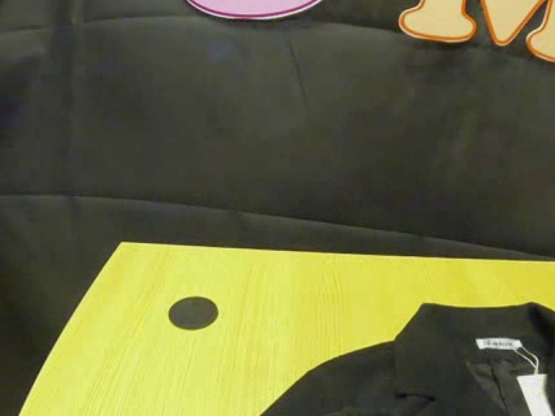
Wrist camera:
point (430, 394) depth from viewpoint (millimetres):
273
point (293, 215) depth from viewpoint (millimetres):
638
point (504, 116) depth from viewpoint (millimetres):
523
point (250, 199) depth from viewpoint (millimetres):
633
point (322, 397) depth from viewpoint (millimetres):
286
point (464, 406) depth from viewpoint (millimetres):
256
